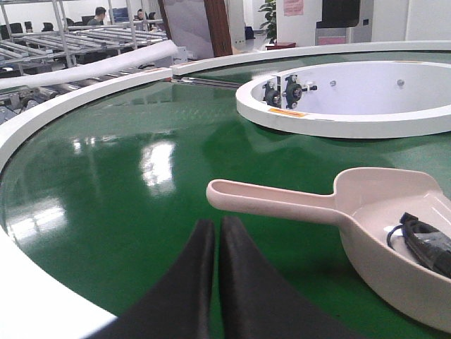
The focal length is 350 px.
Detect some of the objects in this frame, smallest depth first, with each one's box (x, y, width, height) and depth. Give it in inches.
1. black plastic object: [400, 213, 51, 65]; 12.7 in
2. pink pan: [206, 167, 245, 166]; 16.6 in
3. black plastic object: [264, 81, 17, 27]; 39.8 in
4. black plastic object: [285, 75, 18, 34]; 42.8 in

